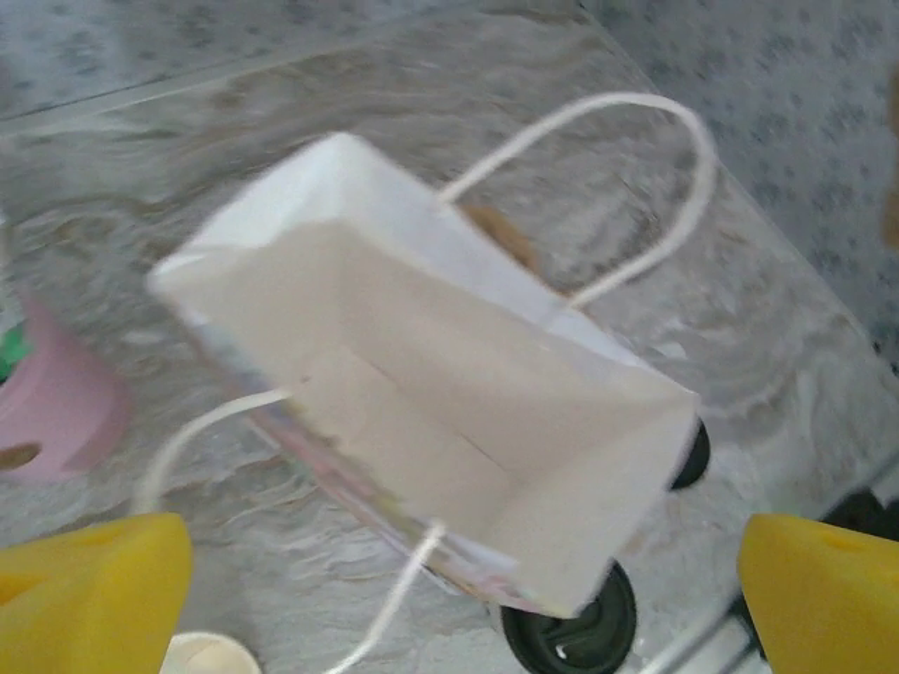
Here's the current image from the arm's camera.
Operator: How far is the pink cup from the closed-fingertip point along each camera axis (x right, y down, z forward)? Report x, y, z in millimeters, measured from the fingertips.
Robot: [-254, 6, 258]
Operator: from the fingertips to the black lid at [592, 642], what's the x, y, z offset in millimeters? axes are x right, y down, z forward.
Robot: [81, 149, 237]
